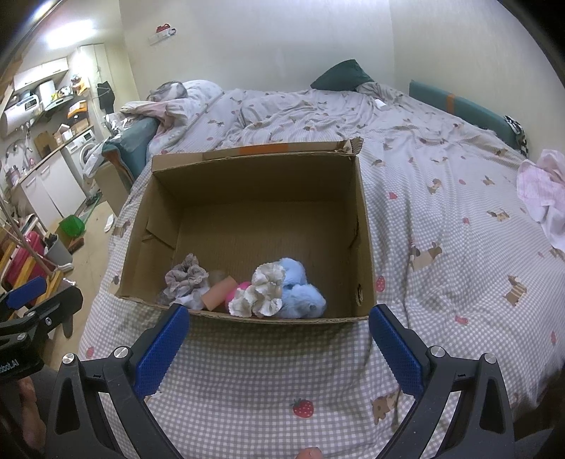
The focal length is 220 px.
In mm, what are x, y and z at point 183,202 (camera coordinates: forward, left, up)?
(344, 169, 73)

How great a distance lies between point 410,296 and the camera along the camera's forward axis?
255mm

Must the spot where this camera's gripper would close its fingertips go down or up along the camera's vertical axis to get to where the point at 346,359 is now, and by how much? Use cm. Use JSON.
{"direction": "down", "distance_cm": 8.8}

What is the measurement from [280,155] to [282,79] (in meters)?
1.54

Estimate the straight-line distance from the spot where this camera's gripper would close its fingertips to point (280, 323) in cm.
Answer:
6.1

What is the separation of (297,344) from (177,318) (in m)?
0.17

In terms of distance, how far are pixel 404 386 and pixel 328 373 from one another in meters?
0.16

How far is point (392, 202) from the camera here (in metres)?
0.36

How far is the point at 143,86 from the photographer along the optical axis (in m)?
1.15

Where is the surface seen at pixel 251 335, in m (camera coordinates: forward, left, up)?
(0.238, 0.034, -0.107)

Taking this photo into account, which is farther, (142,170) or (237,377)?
(142,170)

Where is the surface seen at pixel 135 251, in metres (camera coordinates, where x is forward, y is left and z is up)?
(0.238, 0.190, -0.009)

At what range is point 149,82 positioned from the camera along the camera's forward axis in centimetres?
113.9

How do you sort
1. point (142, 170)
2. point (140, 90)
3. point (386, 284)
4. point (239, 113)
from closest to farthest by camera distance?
point (386, 284) → point (142, 170) → point (239, 113) → point (140, 90)

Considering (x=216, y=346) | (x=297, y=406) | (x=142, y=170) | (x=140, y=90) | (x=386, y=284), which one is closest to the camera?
(x=297, y=406)

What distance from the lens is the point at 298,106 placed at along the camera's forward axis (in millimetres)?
951

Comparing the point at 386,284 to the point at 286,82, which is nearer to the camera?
the point at 386,284

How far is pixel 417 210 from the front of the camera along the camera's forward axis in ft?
1.09

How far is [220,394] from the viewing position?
0.20m

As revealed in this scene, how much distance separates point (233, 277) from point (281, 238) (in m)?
0.09

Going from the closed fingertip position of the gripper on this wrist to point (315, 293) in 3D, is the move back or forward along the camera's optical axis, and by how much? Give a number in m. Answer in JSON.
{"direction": "forward", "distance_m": 0.071}

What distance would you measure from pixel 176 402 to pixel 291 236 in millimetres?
277

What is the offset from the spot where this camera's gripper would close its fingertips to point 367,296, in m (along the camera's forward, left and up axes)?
(0.066, -0.083, -0.013)

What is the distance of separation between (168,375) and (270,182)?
0.963 feet

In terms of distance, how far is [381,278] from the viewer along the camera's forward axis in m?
0.27

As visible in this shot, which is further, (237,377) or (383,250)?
(383,250)

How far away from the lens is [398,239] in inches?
12.10
